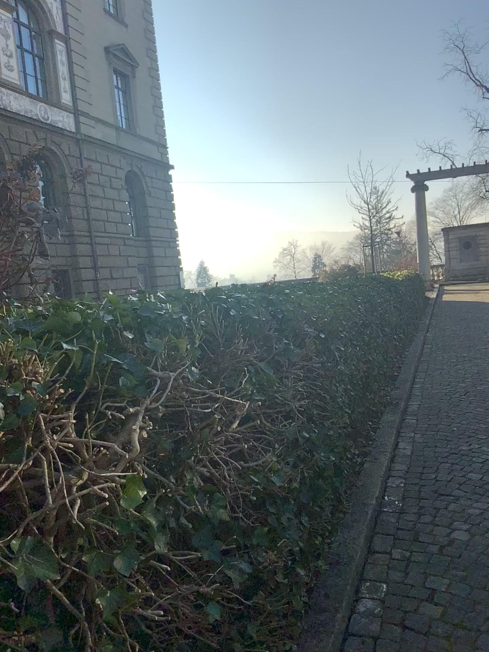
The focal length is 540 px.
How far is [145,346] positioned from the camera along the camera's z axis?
62.4 inches

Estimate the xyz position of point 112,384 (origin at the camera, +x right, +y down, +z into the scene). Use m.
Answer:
(-0.33, 0.16, 1.35)

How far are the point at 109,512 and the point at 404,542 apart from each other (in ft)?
7.19

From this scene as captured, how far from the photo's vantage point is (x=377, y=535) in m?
3.08

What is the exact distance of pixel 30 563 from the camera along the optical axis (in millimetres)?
1025

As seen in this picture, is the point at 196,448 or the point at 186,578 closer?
the point at 186,578

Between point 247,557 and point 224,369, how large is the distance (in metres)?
0.69

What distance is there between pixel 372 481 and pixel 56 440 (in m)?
3.10

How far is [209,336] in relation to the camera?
2.12 m

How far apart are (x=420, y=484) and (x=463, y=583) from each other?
117cm

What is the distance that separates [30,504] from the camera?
3.79ft

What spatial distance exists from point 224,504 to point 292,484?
0.59m

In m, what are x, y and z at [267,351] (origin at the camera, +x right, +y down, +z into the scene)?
(0.11, 0.15, 2.48)

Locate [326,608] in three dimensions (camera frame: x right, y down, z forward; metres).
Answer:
(0.36, 1.27, 2.36)

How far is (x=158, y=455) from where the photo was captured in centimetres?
156

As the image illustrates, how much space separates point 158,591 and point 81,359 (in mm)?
618

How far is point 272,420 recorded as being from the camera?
2340 mm

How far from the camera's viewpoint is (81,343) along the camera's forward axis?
1322mm

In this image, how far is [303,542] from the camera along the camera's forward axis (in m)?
2.43
